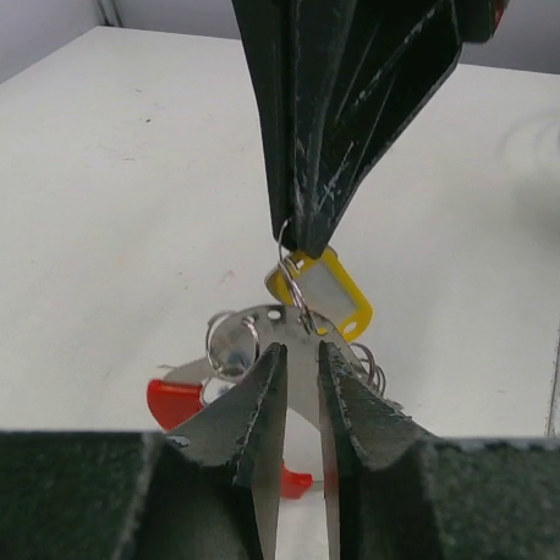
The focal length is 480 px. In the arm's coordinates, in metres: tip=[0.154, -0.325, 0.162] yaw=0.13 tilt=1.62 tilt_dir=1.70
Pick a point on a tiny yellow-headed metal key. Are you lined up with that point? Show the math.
Tiny yellow-headed metal key: pixel (333, 295)
Spot straight below the gripper: (308, 377)
Gap right in the picture ~ 0.009 m
Gap up in the picture ~ 0.023 m
Picture right, in the arm's axes = (cos(yaw), sin(yaw)) = (cos(0.13), sin(0.13)) = (0.992, 0.130)
Picture up, in the arm's axes = (-sin(yaw), cos(yaw)) = (-0.130, 0.992)
Move = gap right * picture right + gap up * picture up = 0.009 * (0.992, 0.130) + 0.023 * (-0.130, 0.992) = (0.006, 0.024) m
Target = tip + move = (0.154, -0.325) + (0.006, 0.024) = (0.160, -0.301) m
Length of the move = sqrt(0.006**2 + 0.024**2) = 0.025 m
Lined up (within 0.02 m)? 0.025 >= 0.02, so no
